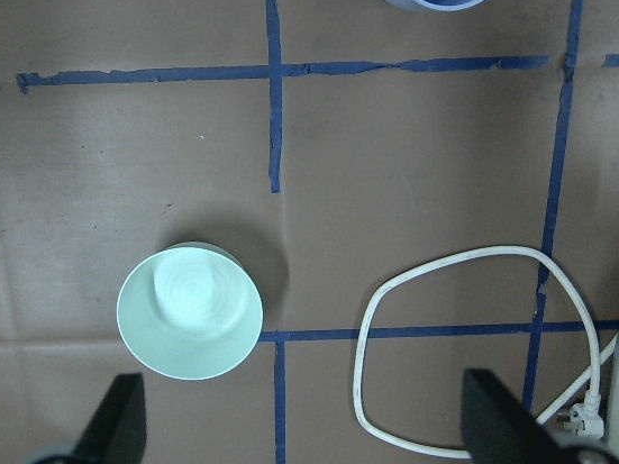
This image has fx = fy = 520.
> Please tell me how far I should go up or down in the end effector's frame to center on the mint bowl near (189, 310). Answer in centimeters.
7.6 cm down
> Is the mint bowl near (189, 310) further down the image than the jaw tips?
no
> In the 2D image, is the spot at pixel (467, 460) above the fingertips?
no
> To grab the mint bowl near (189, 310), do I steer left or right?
left
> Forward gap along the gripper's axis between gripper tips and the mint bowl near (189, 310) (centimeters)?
30.5 cm
